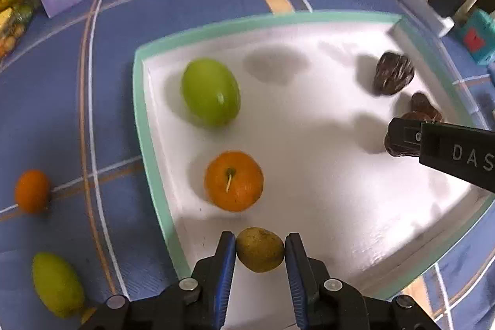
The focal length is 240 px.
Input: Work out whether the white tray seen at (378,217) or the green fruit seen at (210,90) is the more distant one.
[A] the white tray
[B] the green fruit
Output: [A]
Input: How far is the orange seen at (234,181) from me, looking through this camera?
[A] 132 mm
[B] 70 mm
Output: [A]
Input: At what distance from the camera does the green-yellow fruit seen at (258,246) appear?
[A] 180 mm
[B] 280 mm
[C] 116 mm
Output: [C]
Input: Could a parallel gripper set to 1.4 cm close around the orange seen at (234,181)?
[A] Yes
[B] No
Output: [B]
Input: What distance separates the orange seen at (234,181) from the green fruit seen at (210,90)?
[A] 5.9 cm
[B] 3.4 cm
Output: [A]
